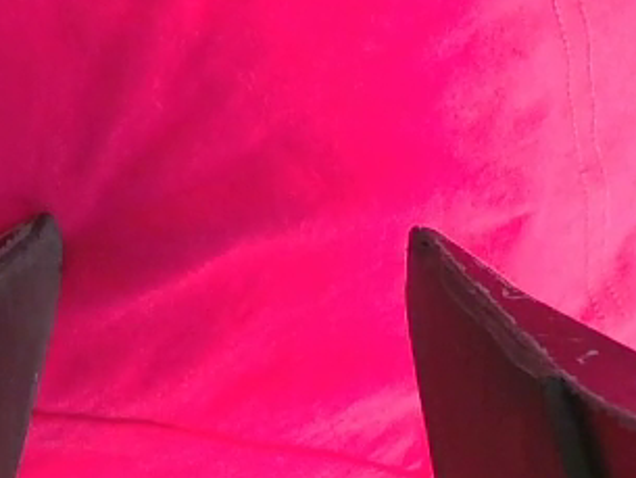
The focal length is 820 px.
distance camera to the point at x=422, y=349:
13.8 centimetres.
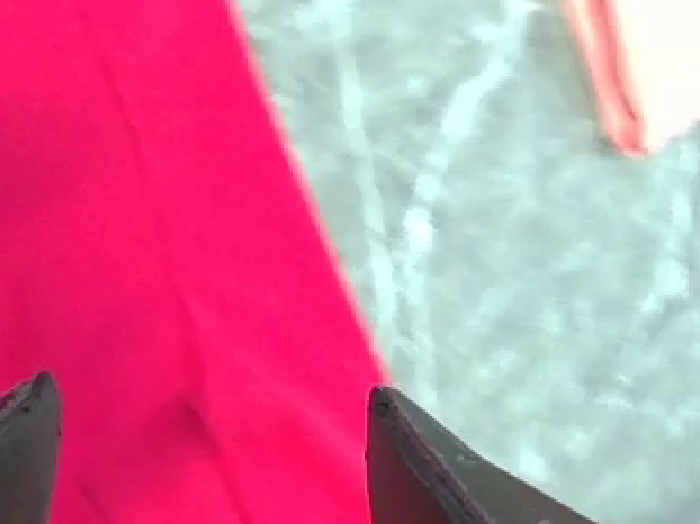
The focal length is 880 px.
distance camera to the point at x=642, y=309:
53.3 centimetres.
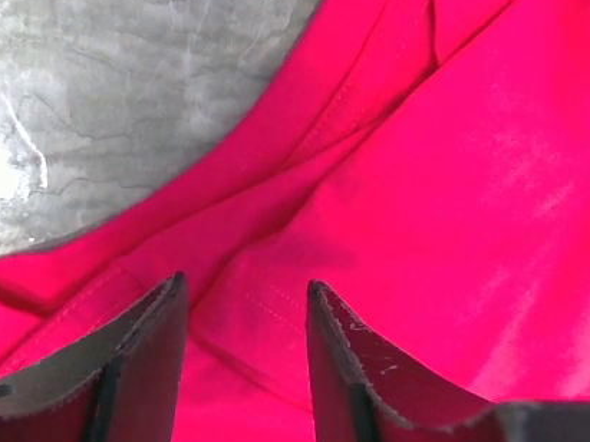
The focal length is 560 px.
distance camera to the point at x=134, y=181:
15.1 centimetres.
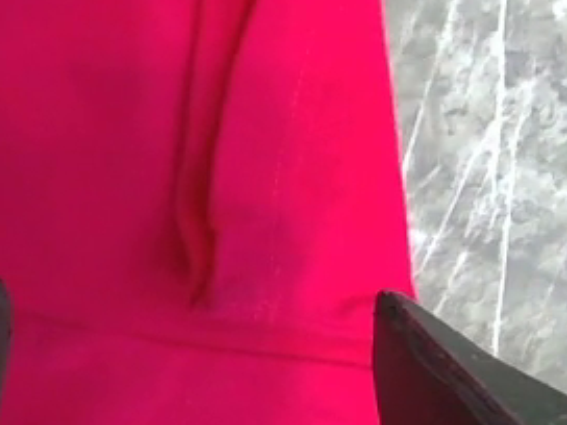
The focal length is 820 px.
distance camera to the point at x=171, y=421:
19.4 centimetres.
